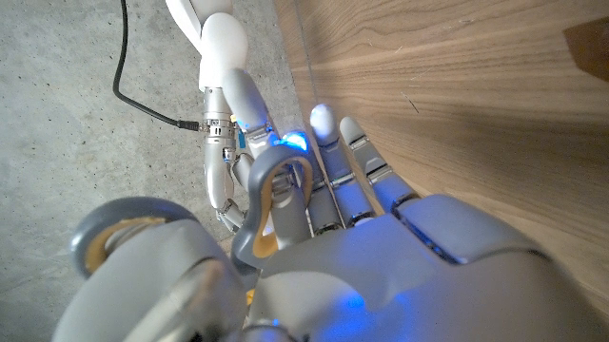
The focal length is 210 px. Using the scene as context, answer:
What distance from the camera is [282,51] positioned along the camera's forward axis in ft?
2.438

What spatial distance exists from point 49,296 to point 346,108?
4.087 feet

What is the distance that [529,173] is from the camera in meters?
0.175

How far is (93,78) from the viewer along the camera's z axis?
63.5 cm

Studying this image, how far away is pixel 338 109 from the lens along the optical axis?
493mm

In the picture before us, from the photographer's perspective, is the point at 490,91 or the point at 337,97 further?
the point at 337,97

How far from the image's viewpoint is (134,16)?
61.3cm

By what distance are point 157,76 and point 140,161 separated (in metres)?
0.277

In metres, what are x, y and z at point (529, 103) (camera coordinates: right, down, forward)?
(0.173, -0.051, 0.160)

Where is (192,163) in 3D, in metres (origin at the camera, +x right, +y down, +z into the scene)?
(-0.401, -0.043, 0.793)

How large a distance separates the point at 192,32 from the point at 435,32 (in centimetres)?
31.7

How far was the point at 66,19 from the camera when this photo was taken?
580 millimetres

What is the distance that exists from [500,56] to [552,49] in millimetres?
31

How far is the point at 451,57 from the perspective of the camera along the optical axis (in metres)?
0.204

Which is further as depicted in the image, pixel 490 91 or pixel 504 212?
pixel 504 212

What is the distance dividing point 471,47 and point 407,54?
0.253 feet

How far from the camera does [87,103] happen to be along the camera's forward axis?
65.0 cm

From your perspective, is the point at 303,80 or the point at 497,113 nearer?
the point at 497,113

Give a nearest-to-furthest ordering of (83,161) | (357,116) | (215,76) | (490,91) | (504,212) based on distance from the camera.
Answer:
(490,91) < (504,212) < (215,76) < (357,116) < (83,161)

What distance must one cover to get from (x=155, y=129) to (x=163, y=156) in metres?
0.087

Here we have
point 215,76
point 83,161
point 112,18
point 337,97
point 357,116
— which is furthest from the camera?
point 83,161

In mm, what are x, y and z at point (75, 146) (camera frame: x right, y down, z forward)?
(-717, -87, 678)

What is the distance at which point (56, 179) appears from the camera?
0.693 metres
